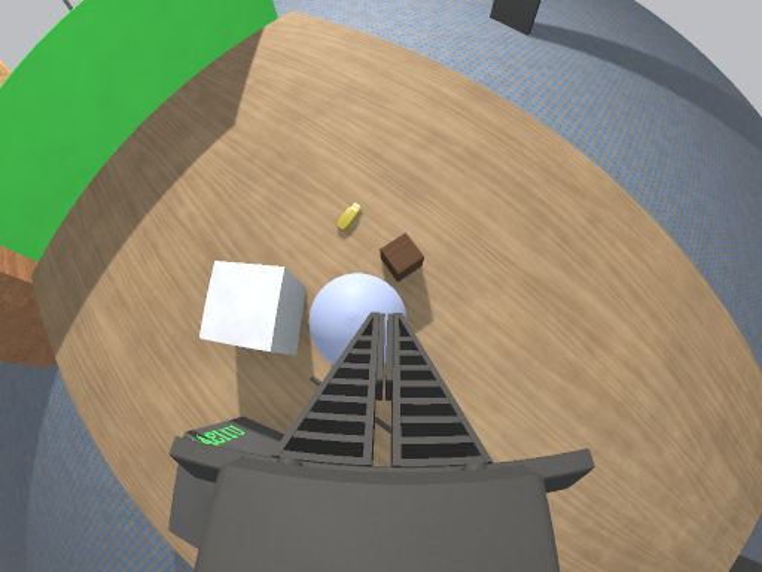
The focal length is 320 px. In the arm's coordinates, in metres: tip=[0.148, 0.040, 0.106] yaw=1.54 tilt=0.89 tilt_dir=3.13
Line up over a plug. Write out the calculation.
Plug: pixel (349, 216)
Where the gripper would land if it went straight down: (388, 342)
Offset right in the picture: about -0.037 m
Offset up in the picture: about 0.109 m
Picture right, in the arm's axes = (cos(yaw), sin(yaw)) = (cos(1.54), sin(1.54)) = (0.031, 1.000)
Picture up, in the arm's axes = (-sin(yaw), cos(yaw)) = (-1.000, 0.031)
Move = offset right * picture right + offset up * picture up = -0.037 * (0.031, 1.000) + 0.109 * (-1.000, 0.031) = (-0.110, -0.034) m
Goal = tip + move = (0.148, 0.040) + (-0.110, -0.034) = (0.038, 0.006) m
Distance to move = sqrt((-0.110)^2 + (-0.034)^2) = 0.115 m
Lined up to begin with (within 0.02 m)? 0.115 >= 0.02, so no
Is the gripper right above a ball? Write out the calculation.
Ball: pixel (349, 312)
Where the gripper would land if it went straight down: (388, 342)
Offset right in the picture: about -0.024 m
Offset up in the picture: about 0.016 m
Picture right, in the arm's axes = (cos(yaw), sin(yaw)) = (cos(1.54), sin(1.54)) = (0.031, 1.000)
Picture up, in the arm's axes = (-sin(yaw), cos(yaw)) = (-1.000, 0.031)
Move = offset right * picture right + offset up * picture up = -0.024 * (0.031, 1.000) + 0.016 * (-1.000, 0.031) = (-0.017, -0.024) m
Goal = tip + move = (0.148, 0.040) + (-0.017, -0.024) = (0.131, 0.016) m
Distance to move = sqrt((-0.017)^2 + (-0.024)^2) = 0.029 m
Lined up (within 0.02 m)? 0.029 >= 0.02, so no
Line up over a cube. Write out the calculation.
Cube: pixel (401, 256)
Where the gripper would land if it went straight down: (388, 342)
Offset right in the picture: about 0.007 m
Offset up in the picture: about 0.065 m
Picture right, in the arm's axes = (cos(yaw), sin(yaw)) = (cos(1.54), sin(1.54)) = (0.031, 1.000)
Picture up, in the arm's axes = (-sin(yaw), cos(yaw)) = (-1.000, 0.031)
Move = offset right * picture right + offset up * picture up = 0.007 * (0.031, 1.000) + 0.065 * (-1.000, 0.031) = (-0.065, 0.009) m
Goal = tip + move = (0.148, 0.040) + (-0.065, 0.009) = (0.083, 0.049) m
Distance to move = sqrt((-0.065)^2 + 0.009^2) = 0.066 m
Lined up to begin with (within 0.02 m)? 0.066 >= 0.02, so no
